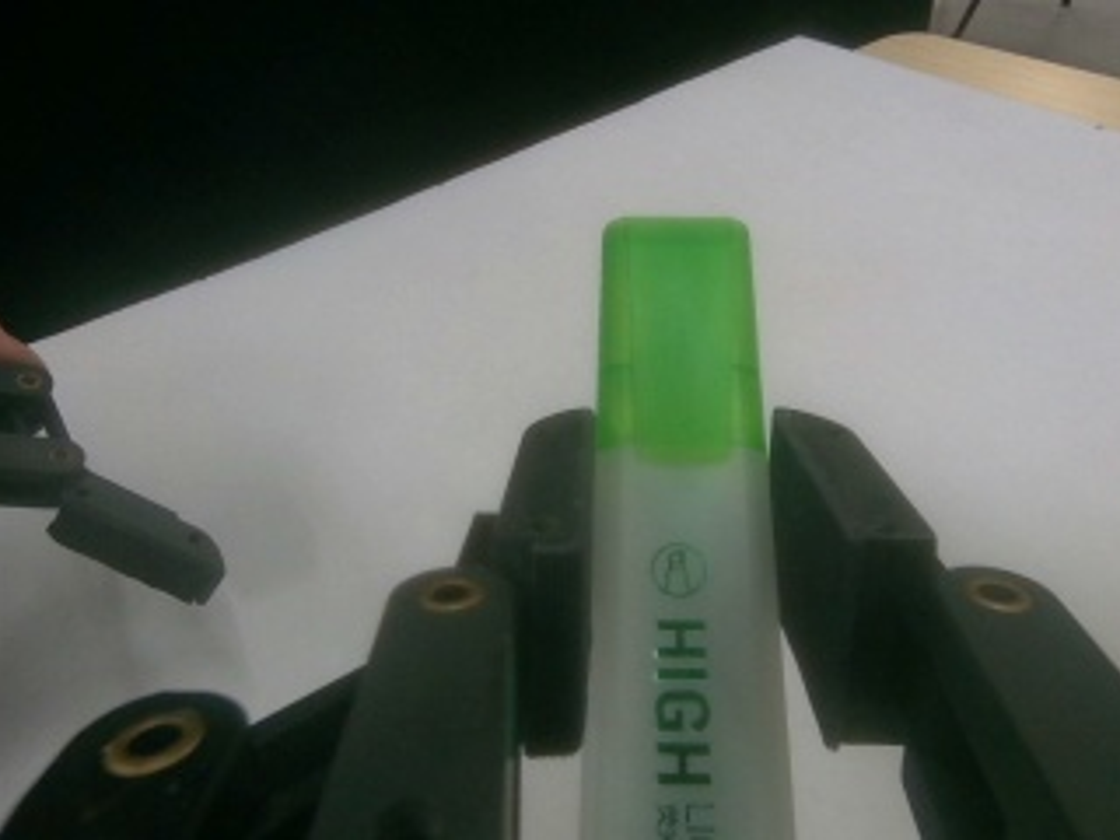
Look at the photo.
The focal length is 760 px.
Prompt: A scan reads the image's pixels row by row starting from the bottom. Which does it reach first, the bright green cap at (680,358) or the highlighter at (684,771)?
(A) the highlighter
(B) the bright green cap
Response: (A)

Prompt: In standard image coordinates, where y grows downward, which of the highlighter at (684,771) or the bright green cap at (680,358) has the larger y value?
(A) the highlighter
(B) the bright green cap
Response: (A)

